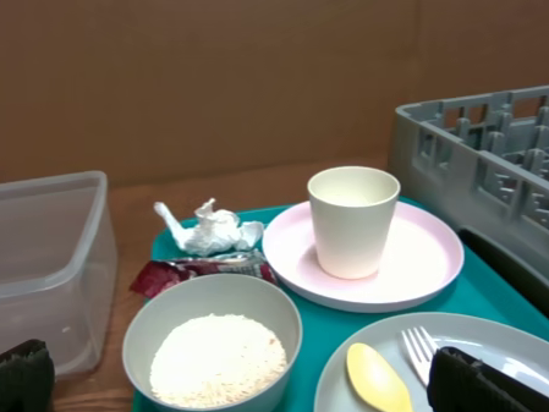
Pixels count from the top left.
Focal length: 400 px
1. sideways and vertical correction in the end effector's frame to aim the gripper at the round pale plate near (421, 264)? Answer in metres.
Right by 0.168 m, down by 0.128 m.
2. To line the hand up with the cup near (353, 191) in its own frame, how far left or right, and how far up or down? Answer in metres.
Right by 0.103 m, down by 0.064 m.
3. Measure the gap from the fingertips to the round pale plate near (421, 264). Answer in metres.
0.323 m.
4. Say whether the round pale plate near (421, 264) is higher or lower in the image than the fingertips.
Higher.
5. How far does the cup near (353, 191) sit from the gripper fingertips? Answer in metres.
0.297 m.
